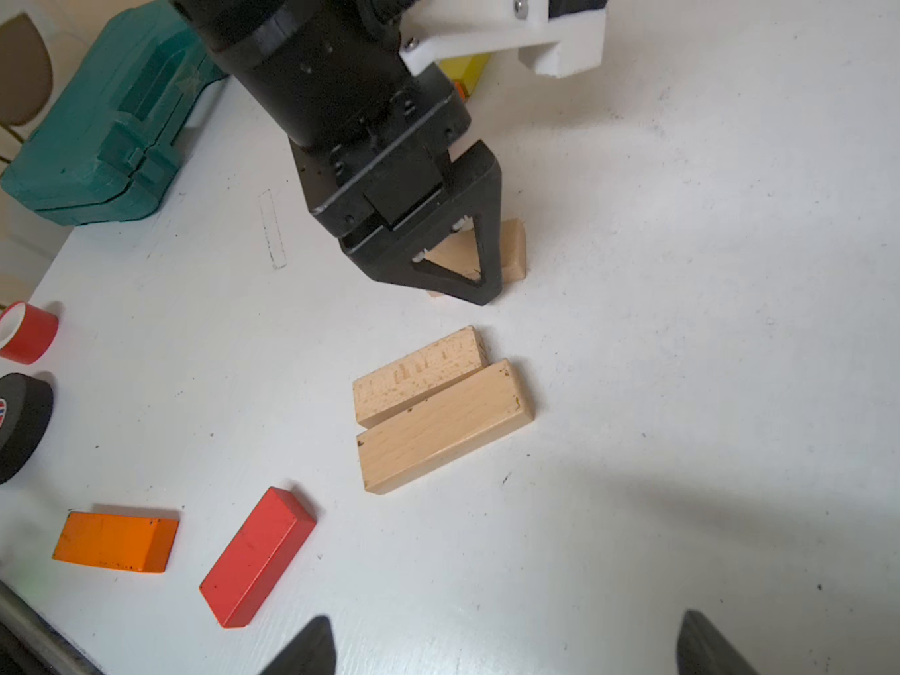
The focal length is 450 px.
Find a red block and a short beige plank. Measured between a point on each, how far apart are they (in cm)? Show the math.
Red block: at (265, 544), depth ≈ 23.3 cm
Short beige plank: at (433, 368), depth ≈ 23.7 cm
Gap in the image plane ≈ 12.3 cm
Depth gap = 23.7 − 23.3 = 0.4 cm
Straight-line distance = √(gap in the image plane² + depth gap²) = √(12.3² + 0.4²) = 12.3 cm
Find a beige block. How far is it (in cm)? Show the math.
Location: (481, 407)
Edges: (361, 468), (523, 387)
Size in pixels = √((523 − 361)² + (468 − 387)²) = 181 px
Actual size ≈ 9.2 cm
Depth = focal length × actual size ÷ size in pixels = 450 × 9.2 ÷ 181 = 22.9 cm
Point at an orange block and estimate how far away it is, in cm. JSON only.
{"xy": [110, 542], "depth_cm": 27.8}
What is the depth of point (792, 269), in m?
0.203
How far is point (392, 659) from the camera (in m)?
0.204
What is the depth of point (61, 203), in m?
0.439
